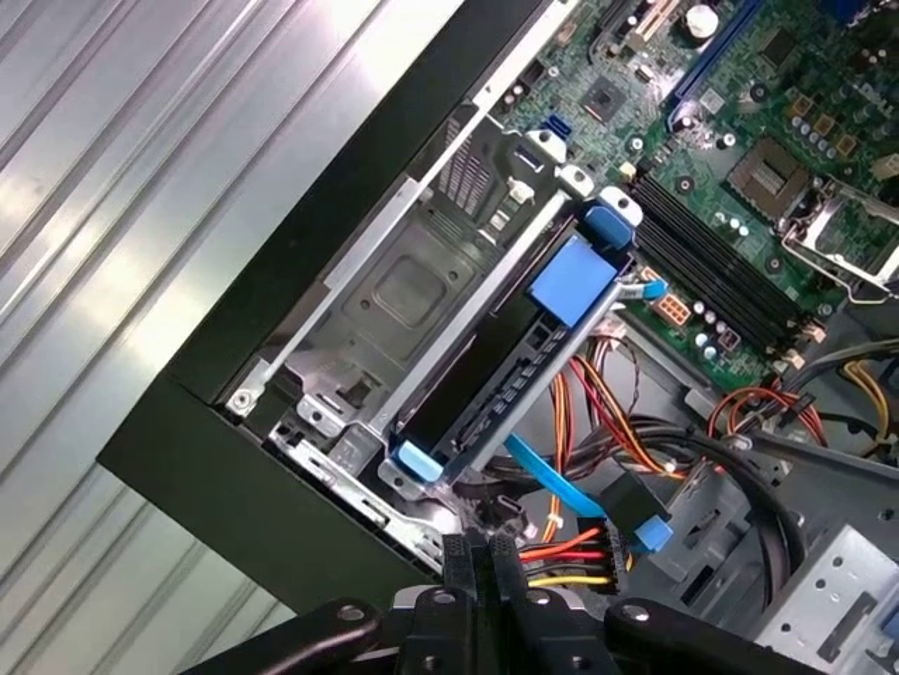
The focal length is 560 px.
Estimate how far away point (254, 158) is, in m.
0.34
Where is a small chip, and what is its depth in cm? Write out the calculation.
Location: (776, 52)
Edge pixels: (768, 62), (789, 34)
Size in pixels = sqrt((789 - 768)^2 + (62 - 34)^2) = 35 px
Actual size ≈ 2.2 cm
Distance from the camera = focal length * actual size / size in pixels = 560 * 2.2 / 35 = 35.2 cm
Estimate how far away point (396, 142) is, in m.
0.17
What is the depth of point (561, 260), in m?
0.19
